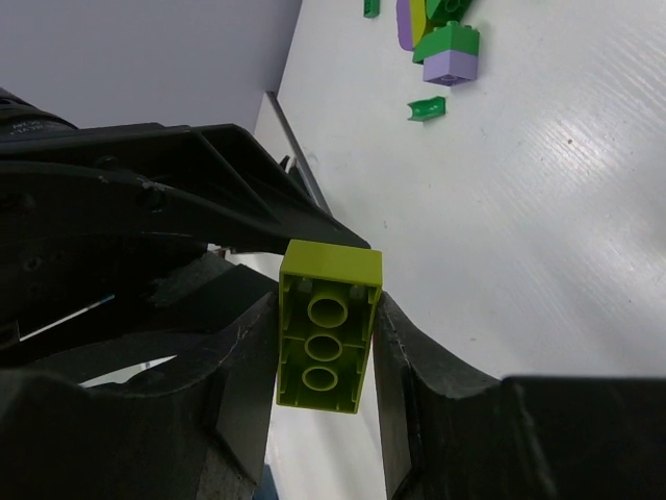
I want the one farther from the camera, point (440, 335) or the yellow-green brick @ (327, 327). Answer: Point (440, 335), by depth.
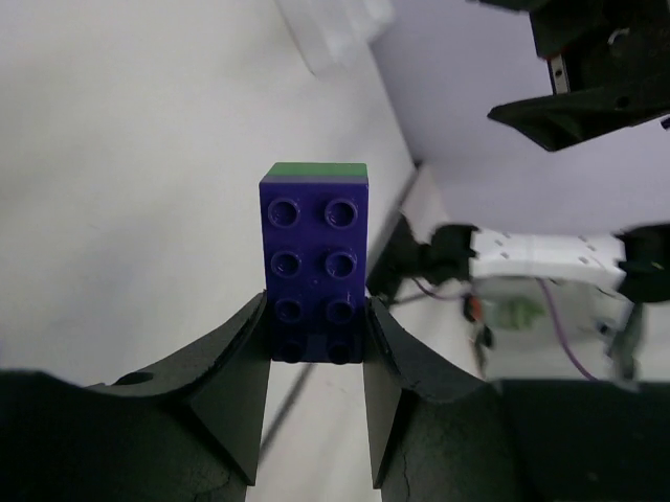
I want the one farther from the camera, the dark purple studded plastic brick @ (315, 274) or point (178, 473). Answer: The dark purple studded plastic brick @ (315, 274), by depth.
